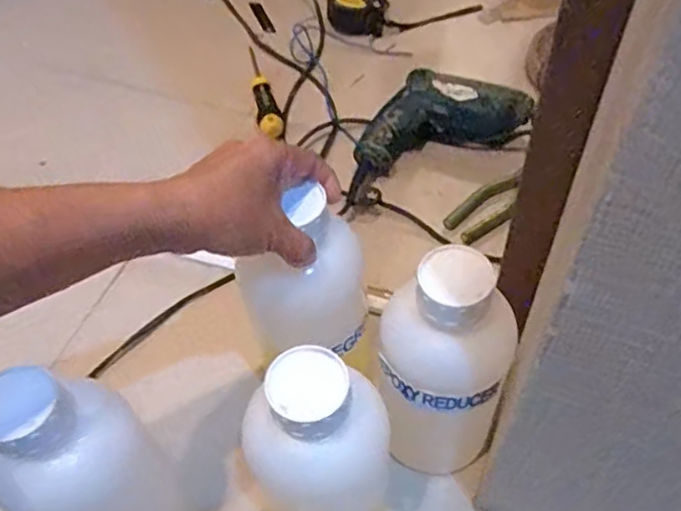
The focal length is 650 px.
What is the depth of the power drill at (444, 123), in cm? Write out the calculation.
Opposite edges: (350, 183), (535, 106)
True span ≈ 24.7 cm
Span in pixels = √((535 - 350)² + (183 - 106)²) = 200 px
Depth = focal length × true span / span in pixels = 650 × 24.7 / 200 = 80.3 cm
